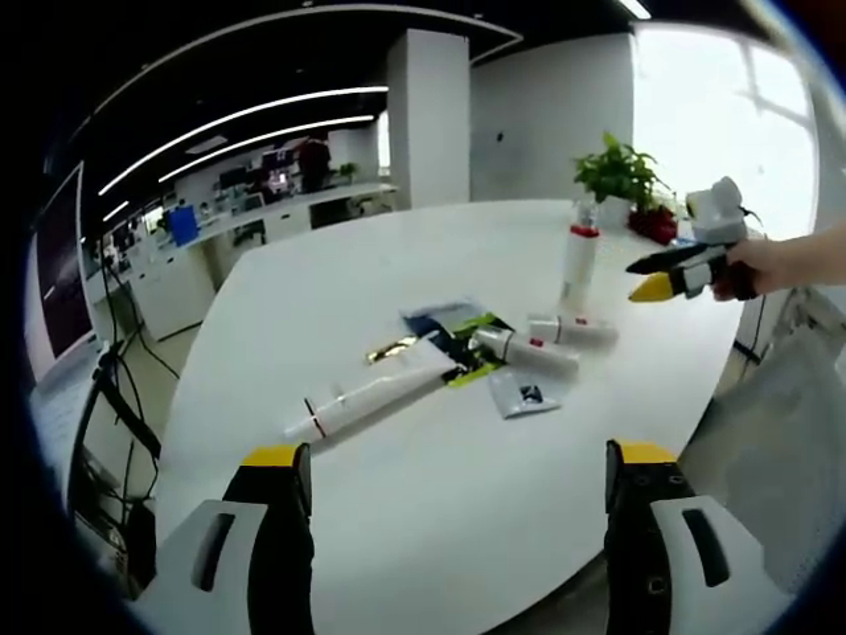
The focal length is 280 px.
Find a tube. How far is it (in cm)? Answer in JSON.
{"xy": [339, 404], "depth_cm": 23.2}
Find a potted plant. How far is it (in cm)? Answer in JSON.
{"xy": [621, 177], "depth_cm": 74.1}
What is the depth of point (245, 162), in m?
3.56
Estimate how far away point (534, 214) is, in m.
1.00
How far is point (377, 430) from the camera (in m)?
0.24
